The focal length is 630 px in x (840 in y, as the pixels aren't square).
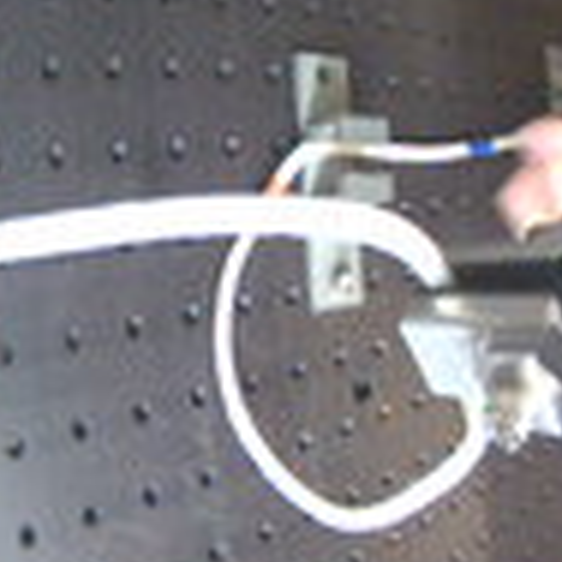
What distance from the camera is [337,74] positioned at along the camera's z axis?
11.54 inches

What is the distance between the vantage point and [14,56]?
21.1 centimetres

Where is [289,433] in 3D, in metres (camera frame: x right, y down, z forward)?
(0.004, 0.051, 0.274)

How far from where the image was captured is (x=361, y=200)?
0.925ft

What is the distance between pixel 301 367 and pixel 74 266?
10.8 cm

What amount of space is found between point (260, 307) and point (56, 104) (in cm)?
10.5

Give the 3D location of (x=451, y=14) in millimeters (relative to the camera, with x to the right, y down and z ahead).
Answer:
(100, -119, 351)

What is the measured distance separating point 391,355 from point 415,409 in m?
0.03

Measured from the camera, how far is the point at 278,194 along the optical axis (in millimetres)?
268

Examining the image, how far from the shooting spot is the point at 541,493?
389mm

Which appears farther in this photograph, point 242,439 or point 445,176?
point 445,176

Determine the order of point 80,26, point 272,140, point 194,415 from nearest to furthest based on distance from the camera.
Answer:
point 80,26 → point 194,415 → point 272,140

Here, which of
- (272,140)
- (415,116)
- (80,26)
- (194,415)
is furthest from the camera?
(415,116)

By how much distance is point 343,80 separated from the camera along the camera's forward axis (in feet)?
0.97

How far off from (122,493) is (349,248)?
0.442 ft

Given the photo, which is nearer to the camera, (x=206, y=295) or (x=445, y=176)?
(x=206, y=295)

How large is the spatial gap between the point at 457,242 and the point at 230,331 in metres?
0.15

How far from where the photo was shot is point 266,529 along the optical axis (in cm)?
26.8

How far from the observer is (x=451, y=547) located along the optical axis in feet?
1.09

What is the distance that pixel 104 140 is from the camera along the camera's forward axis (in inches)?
9.07

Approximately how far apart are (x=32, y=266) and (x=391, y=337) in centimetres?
17.7

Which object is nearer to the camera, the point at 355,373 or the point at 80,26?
the point at 80,26

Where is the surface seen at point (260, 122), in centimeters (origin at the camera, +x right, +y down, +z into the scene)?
(-0.9, -5.2, 27.1)
